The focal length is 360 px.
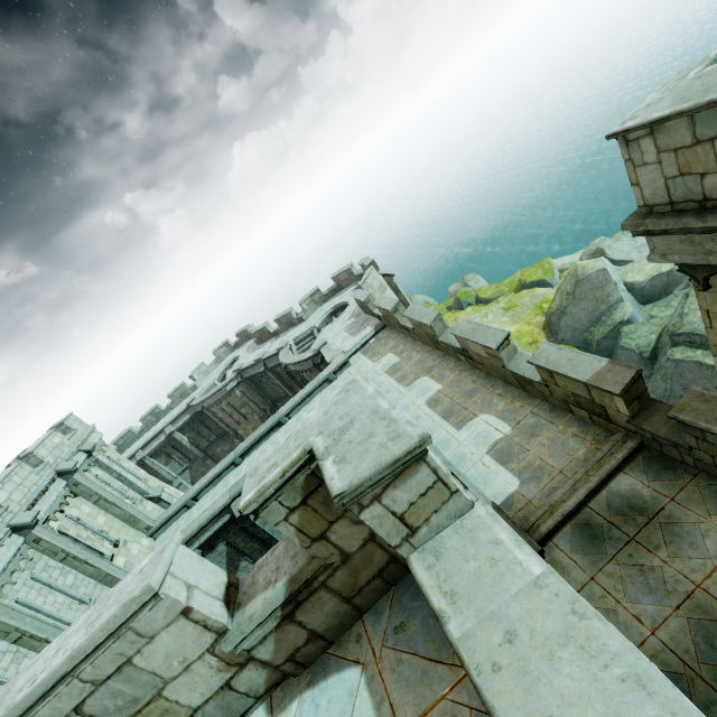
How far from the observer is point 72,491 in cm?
1689

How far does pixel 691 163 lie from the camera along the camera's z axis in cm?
414

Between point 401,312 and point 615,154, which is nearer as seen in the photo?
point 401,312

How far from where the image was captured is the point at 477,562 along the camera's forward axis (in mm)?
2143

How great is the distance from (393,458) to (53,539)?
18009 millimetres

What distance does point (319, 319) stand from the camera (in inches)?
1132

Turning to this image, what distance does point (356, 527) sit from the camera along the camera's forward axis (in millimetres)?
2896

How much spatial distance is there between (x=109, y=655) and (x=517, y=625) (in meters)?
2.83

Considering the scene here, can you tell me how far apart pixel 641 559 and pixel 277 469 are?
22.6ft

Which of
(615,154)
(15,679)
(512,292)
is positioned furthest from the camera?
(615,154)

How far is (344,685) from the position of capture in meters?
2.87

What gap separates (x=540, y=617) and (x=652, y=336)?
24.5 meters

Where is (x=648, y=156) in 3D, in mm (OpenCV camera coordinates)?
(3591, -2507, 4445)

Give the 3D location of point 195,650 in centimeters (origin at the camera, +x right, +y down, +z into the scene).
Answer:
(-127, 228, 280)

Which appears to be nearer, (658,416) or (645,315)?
(658,416)

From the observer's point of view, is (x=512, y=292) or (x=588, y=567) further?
(x=512, y=292)

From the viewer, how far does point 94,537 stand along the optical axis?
16.1 meters

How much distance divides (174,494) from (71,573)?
8587 millimetres

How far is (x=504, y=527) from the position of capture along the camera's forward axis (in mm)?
2250

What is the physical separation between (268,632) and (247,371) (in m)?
31.0

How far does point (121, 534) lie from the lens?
1738 centimetres

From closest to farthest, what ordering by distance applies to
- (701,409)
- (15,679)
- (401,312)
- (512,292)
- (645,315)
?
(15,679), (701,409), (401,312), (645,315), (512,292)

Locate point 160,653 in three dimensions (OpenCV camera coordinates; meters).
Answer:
(-1.50, 2.24, 2.72)
